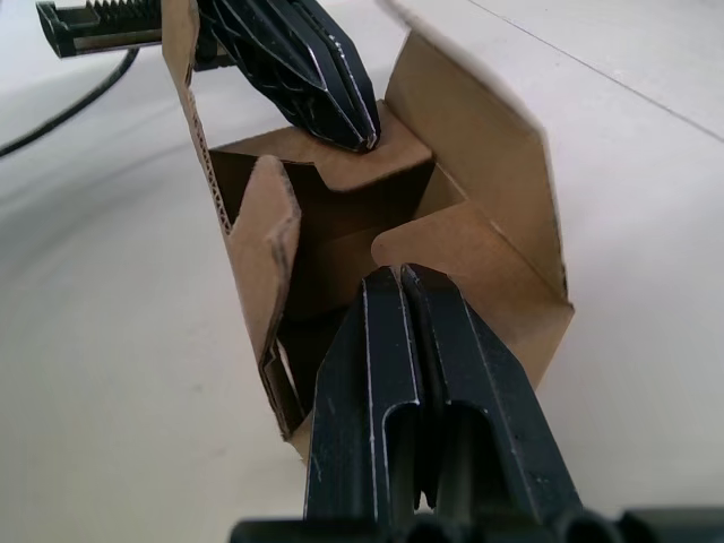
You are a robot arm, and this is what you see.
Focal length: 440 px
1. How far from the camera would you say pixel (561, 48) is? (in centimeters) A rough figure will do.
The camera is 30 cm from pixel (561, 48).
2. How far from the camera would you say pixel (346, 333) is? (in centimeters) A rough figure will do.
The camera is 7 cm from pixel (346, 333).
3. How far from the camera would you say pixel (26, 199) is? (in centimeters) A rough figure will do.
The camera is 24 cm from pixel (26, 199).
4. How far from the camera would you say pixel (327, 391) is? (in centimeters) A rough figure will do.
The camera is 6 cm from pixel (327, 391).
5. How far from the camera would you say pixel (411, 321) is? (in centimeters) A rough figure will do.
The camera is 7 cm from pixel (411, 321).
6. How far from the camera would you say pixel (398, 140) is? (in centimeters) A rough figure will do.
The camera is 14 cm from pixel (398, 140).
